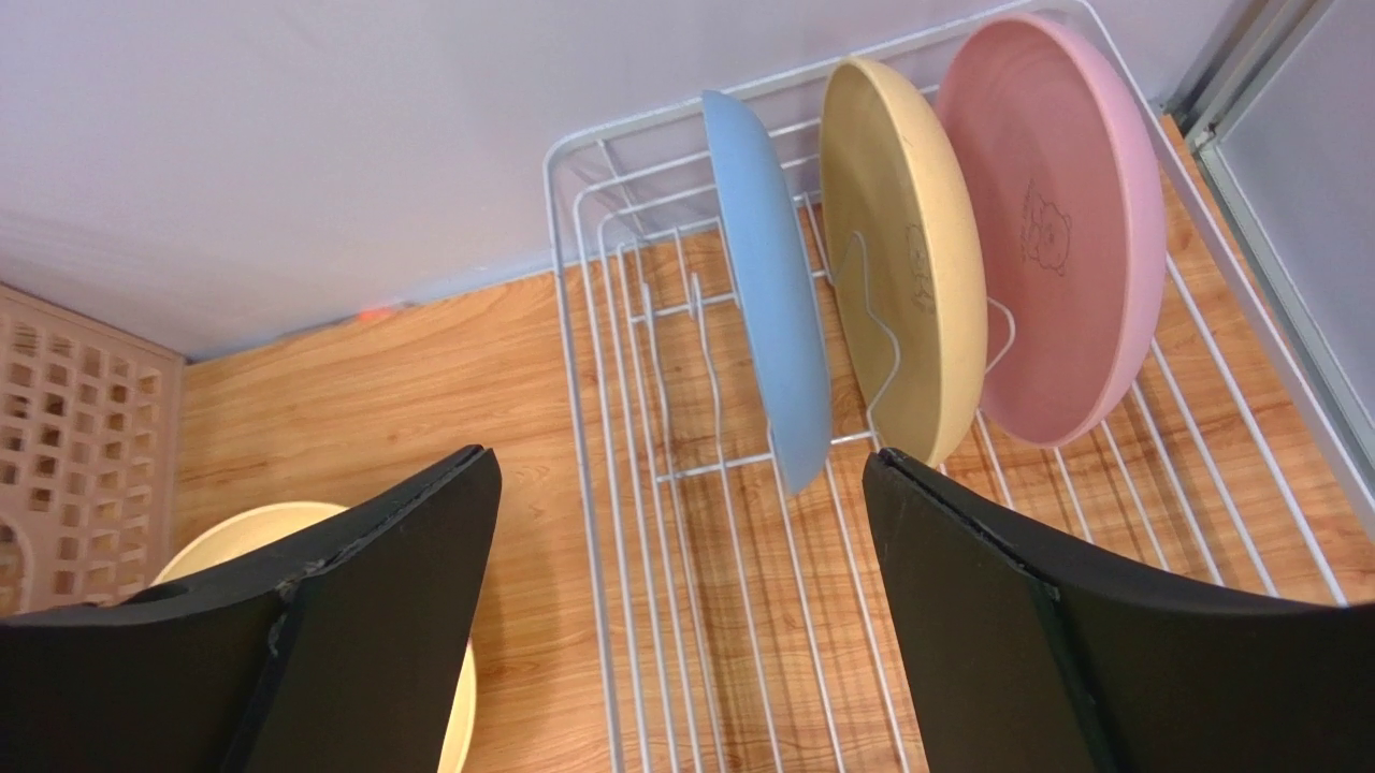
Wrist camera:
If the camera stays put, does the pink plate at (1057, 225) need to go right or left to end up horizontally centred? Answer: Left.
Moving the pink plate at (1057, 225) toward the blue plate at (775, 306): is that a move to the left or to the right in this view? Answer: Left.
